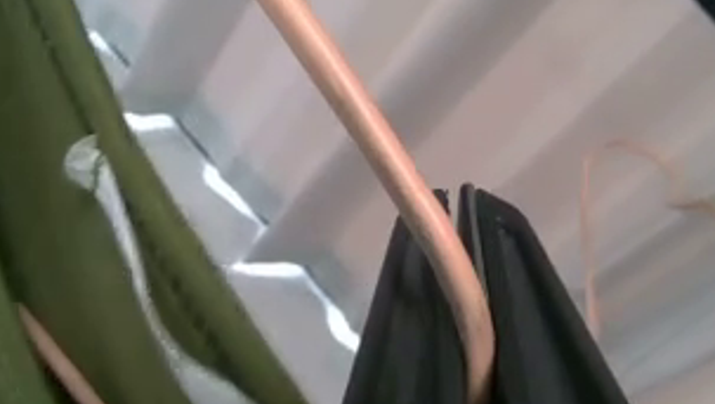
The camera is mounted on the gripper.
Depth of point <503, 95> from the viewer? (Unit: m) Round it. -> Roughly 1.16 m.
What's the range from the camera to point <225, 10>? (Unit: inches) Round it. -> It's 55 in away.
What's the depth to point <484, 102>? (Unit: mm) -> It's 1181 mm away.
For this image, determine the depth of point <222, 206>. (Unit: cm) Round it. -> Estimated at 157 cm.
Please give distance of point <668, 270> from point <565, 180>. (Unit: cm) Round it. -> About 20 cm apart.
